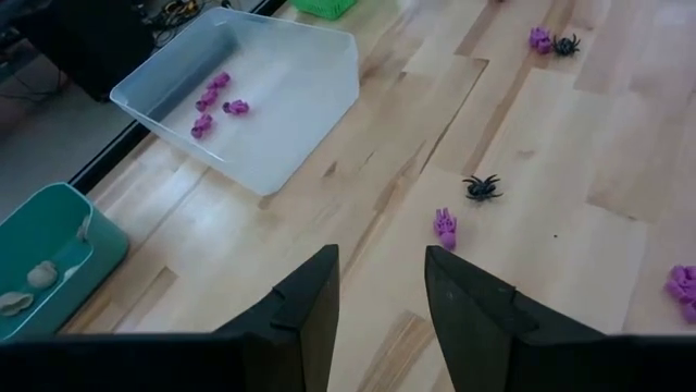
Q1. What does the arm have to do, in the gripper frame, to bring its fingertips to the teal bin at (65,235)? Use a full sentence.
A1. Using the gripper's own axes, the move from the fingertips to the teal bin at (65,235) is 12.7 in left, 4.4 in down and 9.7 in forward.

